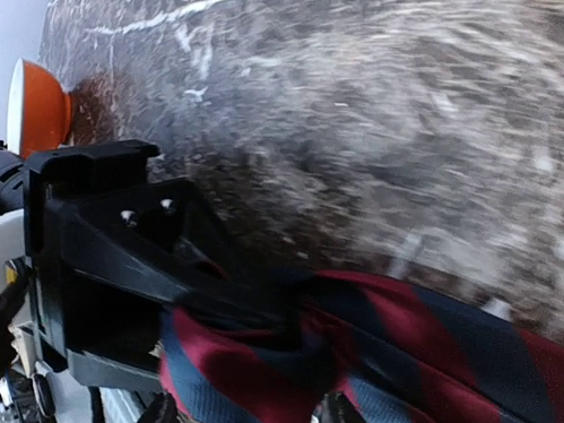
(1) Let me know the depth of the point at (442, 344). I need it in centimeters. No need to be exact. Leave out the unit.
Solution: 10
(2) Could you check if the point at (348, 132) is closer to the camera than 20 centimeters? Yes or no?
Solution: Yes.
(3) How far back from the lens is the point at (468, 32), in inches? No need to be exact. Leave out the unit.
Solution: 3
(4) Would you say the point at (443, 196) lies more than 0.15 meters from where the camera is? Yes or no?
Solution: No.
